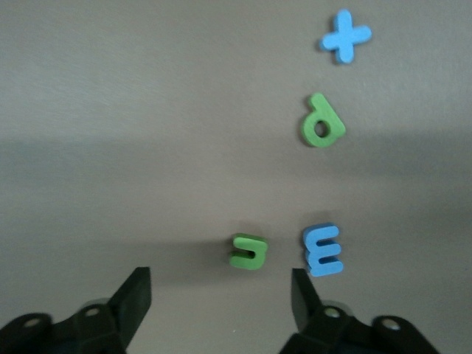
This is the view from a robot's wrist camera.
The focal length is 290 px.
**In the wrist camera image, what side-to-side and up-down translation aligns the tool tip with the blue cross-shaped letter at (340, 40)?
A. 7.3 centimetres left, 14.6 centimetres down B. 7.3 centimetres right, 14.6 centimetres up C. 7.3 centimetres right, 14.6 centimetres down D. 7.3 centimetres left, 14.6 centimetres up**
B.

**Along the approach axis only, how far from the fingertips to the blue cross-shaped letter at (340, 40)?**
2.3 centimetres

**Figure out whether the small green letter at (256, 245) lies left or right of the hand.
A. left B. right**
B.

